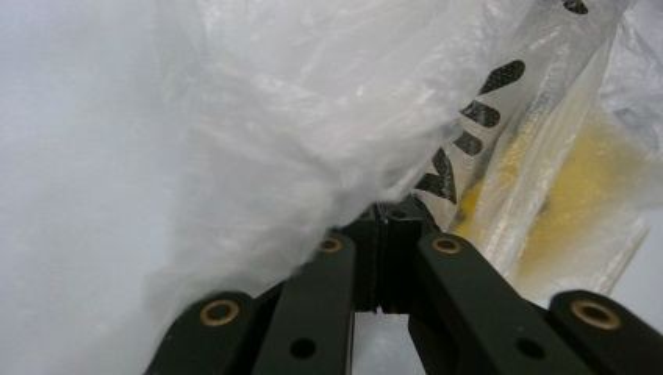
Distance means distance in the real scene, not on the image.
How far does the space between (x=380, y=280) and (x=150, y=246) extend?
0.216 ft

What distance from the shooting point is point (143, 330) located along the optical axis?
0.291ft

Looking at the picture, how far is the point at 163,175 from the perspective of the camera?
104mm

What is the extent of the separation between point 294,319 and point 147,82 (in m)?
0.094

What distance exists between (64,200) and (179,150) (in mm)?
33

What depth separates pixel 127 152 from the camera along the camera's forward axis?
10.0 cm

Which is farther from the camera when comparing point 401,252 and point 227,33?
point 227,33

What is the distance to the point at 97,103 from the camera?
10.1 centimetres

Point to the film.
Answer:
(297, 117)

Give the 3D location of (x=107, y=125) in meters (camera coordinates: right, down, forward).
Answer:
(-0.067, -0.018, 0.100)

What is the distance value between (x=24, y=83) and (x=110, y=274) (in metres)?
0.059

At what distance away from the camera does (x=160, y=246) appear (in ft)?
0.311

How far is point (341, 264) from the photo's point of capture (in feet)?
0.221

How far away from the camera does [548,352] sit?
4.6 centimetres

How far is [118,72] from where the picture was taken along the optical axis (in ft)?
0.344

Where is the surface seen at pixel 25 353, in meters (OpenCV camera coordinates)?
(-0.073, 0.039, 0.080)
